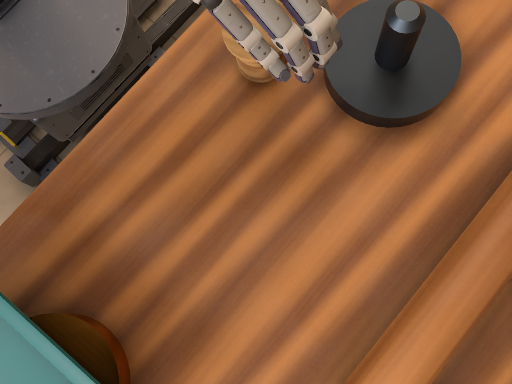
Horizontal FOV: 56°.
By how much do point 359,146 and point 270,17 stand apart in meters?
0.145

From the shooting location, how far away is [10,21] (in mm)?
1085

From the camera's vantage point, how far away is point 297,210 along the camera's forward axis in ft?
1.291

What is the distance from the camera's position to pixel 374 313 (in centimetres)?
36.9

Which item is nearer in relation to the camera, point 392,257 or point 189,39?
point 392,257

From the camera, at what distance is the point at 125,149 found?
0.420 meters

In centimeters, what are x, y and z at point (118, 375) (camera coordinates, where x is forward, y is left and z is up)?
(35.2, 10.0, -13.3)

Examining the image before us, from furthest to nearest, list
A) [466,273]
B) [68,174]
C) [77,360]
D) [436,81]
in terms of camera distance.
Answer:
[68,174] → [436,81] → [77,360] → [466,273]

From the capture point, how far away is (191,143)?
416 mm

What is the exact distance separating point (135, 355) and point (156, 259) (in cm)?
7.5

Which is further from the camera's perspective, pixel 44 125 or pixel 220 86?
pixel 44 125

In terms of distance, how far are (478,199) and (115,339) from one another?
305mm

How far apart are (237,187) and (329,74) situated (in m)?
0.120

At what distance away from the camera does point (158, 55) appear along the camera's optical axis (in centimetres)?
131.2

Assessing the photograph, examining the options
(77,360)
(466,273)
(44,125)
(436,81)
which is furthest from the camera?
(44,125)

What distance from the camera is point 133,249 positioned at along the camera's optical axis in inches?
15.67

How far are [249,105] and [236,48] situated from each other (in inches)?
2.36

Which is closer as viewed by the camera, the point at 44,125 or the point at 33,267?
the point at 33,267

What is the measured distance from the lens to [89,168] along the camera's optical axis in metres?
0.419

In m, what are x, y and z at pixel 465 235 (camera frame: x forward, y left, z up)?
(0.348, -0.150, -0.031)

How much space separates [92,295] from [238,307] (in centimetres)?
11.9

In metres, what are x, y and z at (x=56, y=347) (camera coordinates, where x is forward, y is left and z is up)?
(0.325, 0.134, -0.104)

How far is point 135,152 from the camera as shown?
0.419 metres
